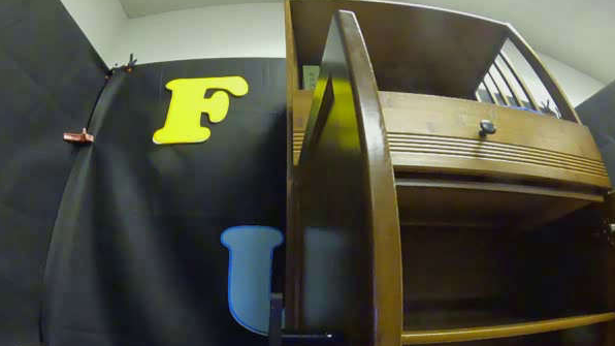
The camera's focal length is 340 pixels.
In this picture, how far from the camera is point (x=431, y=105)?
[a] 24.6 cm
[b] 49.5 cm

b

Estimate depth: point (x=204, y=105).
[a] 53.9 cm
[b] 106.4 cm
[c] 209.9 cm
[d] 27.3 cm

b

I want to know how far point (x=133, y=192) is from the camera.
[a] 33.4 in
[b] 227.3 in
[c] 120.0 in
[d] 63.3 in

a

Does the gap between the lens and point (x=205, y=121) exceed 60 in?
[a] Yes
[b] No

b

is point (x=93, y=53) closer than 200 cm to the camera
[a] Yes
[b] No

a

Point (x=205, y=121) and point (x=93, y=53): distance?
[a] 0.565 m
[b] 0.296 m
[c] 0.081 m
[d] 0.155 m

a

